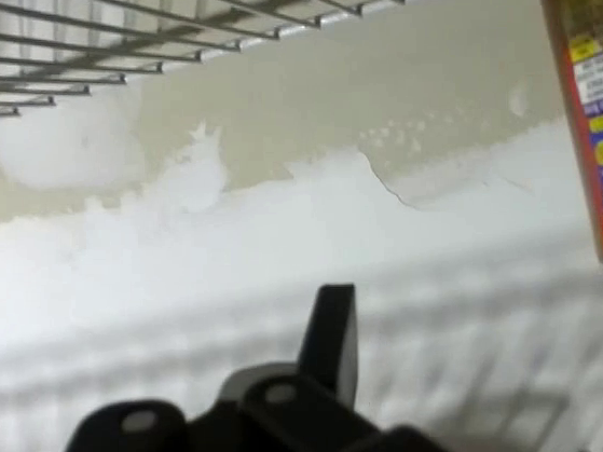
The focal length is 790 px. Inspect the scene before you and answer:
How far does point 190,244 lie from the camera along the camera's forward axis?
1.710 ft

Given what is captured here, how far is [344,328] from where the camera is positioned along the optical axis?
13.5 centimetres

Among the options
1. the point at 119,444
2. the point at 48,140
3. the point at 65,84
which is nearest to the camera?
the point at 119,444

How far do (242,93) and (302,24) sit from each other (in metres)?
0.075

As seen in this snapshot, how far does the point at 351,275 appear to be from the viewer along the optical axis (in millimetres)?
490

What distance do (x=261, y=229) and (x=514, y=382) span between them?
18.2cm

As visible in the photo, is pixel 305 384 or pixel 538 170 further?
pixel 538 170

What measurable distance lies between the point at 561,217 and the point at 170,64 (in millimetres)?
247

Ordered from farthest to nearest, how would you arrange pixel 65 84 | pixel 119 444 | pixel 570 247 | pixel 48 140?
pixel 48 140
pixel 65 84
pixel 570 247
pixel 119 444

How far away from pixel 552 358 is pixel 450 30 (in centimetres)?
20.3

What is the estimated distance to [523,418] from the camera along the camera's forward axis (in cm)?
46.7

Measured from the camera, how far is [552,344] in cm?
45.4

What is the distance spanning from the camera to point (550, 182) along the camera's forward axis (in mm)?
443

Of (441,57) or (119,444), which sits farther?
(441,57)

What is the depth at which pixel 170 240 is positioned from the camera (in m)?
0.525

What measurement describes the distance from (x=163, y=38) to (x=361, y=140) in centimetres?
13.0

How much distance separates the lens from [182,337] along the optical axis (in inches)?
20.95

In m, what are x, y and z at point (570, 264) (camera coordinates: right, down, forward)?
(0.156, 0.023, 0.444)

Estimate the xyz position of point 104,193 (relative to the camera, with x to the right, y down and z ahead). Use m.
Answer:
(-0.124, -0.021, 0.535)

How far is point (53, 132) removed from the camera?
53.9 centimetres

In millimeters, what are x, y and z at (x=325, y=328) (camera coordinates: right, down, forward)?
(4, 17, 134)

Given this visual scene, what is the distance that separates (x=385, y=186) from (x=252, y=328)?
0.127m

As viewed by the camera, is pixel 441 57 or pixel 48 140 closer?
pixel 441 57
